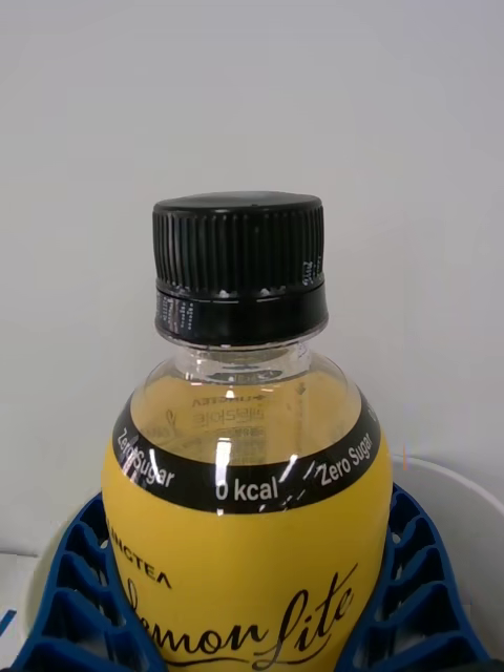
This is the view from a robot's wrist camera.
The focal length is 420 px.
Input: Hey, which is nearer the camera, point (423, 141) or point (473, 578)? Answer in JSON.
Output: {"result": "point (423, 141)"}
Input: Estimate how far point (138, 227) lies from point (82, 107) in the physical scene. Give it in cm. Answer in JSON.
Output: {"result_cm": 9.0}
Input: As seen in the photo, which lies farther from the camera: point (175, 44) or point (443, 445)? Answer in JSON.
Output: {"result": "point (443, 445)"}
